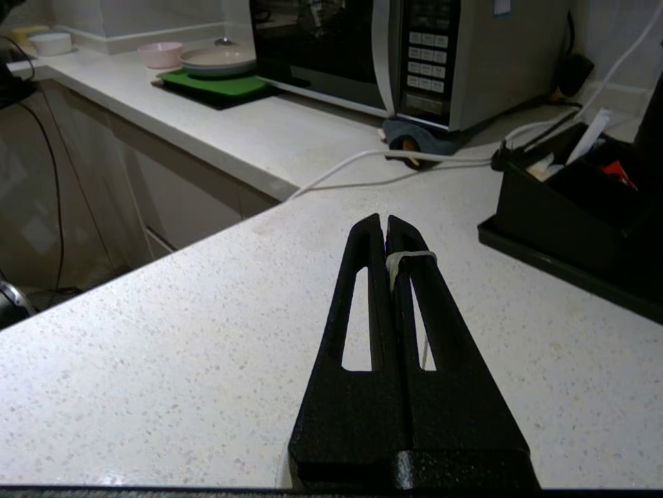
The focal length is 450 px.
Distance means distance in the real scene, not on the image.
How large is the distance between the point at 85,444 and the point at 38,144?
1.349 m

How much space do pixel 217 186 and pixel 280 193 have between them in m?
0.241

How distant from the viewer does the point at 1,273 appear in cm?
143.6

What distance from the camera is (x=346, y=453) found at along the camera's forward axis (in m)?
0.068

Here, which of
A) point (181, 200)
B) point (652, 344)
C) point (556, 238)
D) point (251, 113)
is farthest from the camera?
point (181, 200)

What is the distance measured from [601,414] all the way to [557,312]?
0.102m

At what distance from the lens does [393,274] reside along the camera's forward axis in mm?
105

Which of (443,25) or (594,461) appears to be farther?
(443,25)

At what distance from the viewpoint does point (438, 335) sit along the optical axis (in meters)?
0.097

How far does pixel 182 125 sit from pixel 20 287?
39.59 inches

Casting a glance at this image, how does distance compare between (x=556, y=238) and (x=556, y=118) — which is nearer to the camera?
(x=556, y=238)

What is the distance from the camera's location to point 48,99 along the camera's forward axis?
1.335 meters

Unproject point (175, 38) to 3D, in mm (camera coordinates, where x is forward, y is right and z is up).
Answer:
(1464, -499, 673)

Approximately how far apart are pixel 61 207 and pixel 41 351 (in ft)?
4.289

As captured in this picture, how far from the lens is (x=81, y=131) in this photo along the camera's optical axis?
1403 millimetres

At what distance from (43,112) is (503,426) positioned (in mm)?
1595

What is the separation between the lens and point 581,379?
1.070 feet

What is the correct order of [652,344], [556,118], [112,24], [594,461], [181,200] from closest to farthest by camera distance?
[594,461]
[652,344]
[556,118]
[181,200]
[112,24]

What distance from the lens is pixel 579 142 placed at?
0.490 meters

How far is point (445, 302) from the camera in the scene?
0.329ft

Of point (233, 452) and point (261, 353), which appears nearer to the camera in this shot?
point (233, 452)

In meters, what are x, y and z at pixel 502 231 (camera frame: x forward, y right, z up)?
(0.452, 0.174, 0.018)

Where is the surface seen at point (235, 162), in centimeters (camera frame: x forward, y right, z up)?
(70.3, -14.6, 13.2)
